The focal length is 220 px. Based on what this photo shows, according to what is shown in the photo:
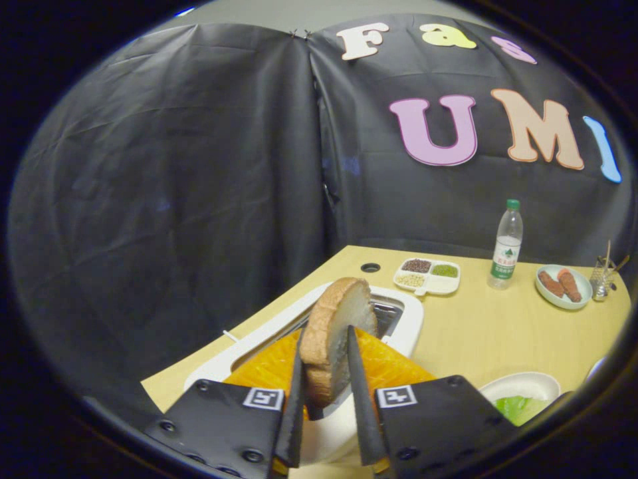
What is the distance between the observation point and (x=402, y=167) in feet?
2.390

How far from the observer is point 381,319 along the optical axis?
0.170 metres

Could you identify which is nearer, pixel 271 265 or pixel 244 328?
pixel 244 328

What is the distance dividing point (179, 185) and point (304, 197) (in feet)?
1.438

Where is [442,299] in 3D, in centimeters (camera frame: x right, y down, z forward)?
(26.9, 14.8, 40.6)

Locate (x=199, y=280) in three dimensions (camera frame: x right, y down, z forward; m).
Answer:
(-0.325, 0.122, 0.515)

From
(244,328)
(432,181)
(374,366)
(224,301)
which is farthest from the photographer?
(432,181)

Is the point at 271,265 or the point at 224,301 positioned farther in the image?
the point at 271,265

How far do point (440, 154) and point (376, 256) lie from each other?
48.2 centimetres

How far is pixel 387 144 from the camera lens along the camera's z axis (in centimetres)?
72.4

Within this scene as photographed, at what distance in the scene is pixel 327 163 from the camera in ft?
2.761

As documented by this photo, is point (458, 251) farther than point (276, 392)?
Yes

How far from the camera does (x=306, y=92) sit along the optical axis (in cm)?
69.1

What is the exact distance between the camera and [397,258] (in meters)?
0.649

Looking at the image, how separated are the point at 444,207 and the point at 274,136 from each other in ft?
2.164

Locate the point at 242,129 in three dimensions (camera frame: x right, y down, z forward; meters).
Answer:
(-0.236, -0.386, 0.558)

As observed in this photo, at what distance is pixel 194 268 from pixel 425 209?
2.588ft

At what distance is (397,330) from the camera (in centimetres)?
14.6

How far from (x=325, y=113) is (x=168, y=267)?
85.3cm

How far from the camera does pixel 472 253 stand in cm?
66.6

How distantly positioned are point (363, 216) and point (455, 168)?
17.05 inches

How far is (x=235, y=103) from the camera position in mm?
514

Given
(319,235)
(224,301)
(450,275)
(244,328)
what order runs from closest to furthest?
(244,328) → (450,275) → (224,301) → (319,235)
